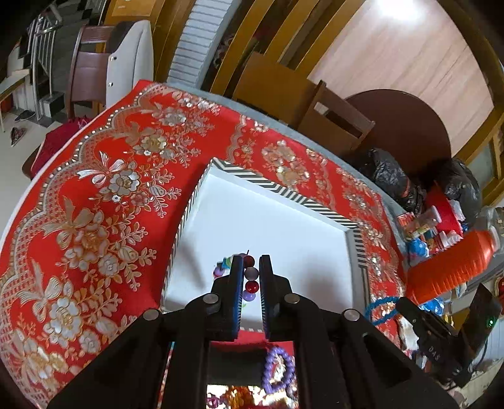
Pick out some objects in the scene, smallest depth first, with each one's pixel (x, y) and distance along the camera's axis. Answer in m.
1. white tray: [232, 209], 0.297 m
2. black plastic bag: [378, 165], 0.772 m
3. brown wooden chair: [266, 86], 0.811 m
4. brown wooden chair: [329, 120], 0.841 m

